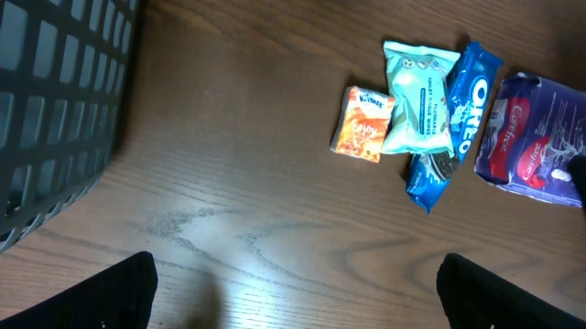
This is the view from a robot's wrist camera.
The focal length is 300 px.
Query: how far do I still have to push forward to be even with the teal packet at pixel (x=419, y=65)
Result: about 10.0 inches
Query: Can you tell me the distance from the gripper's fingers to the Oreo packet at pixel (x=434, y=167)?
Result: about 11.3 inches
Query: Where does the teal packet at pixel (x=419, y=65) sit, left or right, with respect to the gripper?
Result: right
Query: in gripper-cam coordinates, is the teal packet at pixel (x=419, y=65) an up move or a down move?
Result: up
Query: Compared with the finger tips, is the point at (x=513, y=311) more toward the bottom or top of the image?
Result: bottom
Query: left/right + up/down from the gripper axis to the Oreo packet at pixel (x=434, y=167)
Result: 6.2 inches to the right, then 3.0 inches down
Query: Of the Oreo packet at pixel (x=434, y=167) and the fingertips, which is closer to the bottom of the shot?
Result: the fingertips
